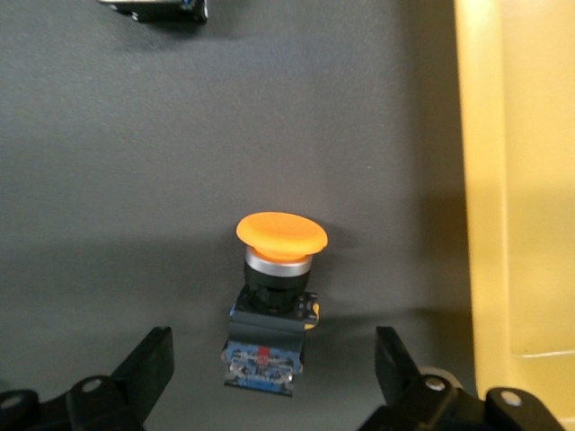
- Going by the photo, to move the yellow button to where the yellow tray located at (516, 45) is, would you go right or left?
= right
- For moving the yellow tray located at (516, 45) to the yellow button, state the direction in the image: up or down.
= down
